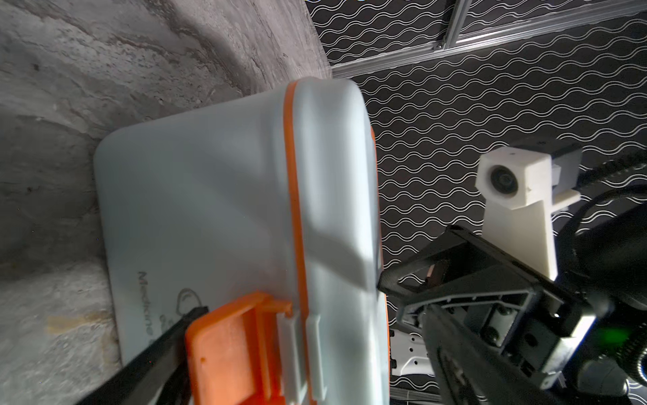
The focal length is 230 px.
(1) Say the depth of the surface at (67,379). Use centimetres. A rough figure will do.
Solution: 12 centimetres.
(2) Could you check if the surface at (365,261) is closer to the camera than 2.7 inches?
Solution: Nope.
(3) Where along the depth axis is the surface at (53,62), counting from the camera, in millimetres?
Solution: 117 millimetres.
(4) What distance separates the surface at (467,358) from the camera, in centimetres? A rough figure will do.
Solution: 7 centimetres.
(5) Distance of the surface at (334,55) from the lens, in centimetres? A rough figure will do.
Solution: 80 centimetres.
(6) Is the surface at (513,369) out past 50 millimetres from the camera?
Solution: Yep.
